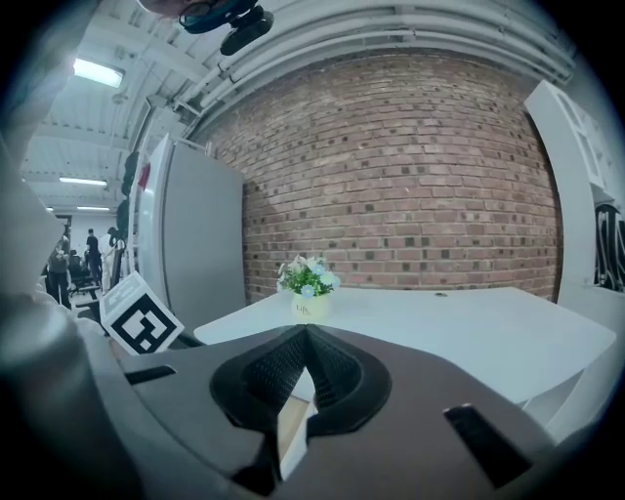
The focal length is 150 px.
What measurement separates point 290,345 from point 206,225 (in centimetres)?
81.7

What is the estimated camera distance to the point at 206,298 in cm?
65.9

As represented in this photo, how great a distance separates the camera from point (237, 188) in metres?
0.852

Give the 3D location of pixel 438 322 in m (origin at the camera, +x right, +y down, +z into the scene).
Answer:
(0.355, 0.202, 0.312)

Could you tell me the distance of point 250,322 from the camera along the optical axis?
396 mm

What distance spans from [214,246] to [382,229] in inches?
34.22

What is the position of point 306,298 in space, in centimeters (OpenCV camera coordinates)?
(-1.5, 12.6, 37.7)

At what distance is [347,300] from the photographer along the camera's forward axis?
1.855 ft

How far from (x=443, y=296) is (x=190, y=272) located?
113.6cm

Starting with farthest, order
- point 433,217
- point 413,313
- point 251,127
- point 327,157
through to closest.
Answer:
point 251,127 → point 327,157 → point 433,217 → point 413,313

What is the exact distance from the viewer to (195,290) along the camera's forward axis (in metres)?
0.607

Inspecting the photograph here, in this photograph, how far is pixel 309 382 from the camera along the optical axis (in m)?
0.196

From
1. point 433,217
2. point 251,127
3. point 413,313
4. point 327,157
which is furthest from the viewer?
point 251,127

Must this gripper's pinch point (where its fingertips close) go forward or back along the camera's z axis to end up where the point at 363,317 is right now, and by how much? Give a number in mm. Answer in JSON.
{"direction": "forward", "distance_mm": 305}

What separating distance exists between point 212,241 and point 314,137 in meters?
0.833

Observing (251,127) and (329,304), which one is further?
(251,127)

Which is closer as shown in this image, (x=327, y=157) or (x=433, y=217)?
(x=433, y=217)

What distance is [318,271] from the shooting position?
38.4 centimetres

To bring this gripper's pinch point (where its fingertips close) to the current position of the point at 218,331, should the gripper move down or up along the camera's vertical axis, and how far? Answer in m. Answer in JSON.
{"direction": "down", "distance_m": 0.168}

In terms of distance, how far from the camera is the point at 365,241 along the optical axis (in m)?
0.691

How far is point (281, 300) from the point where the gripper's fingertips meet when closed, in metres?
0.515

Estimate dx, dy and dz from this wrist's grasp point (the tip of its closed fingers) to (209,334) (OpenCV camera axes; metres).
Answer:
(-0.263, 0.169, 0.206)

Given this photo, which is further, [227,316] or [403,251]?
[403,251]

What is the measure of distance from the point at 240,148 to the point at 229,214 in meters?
0.612

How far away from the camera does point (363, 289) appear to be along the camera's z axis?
68.4 centimetres

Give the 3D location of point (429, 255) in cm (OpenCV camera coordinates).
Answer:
(54.4, 2.3, 58.0)

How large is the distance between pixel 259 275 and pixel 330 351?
0.956 metres
